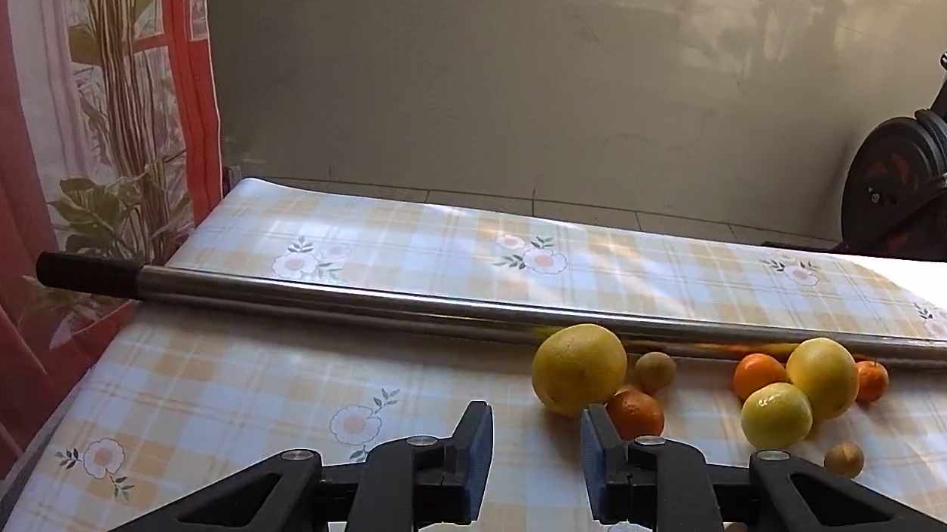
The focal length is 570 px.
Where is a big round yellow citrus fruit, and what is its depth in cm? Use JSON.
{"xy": [579, 366], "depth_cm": 32.8}
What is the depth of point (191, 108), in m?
0.776
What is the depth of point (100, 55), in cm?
54.8
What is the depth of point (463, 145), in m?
1.496
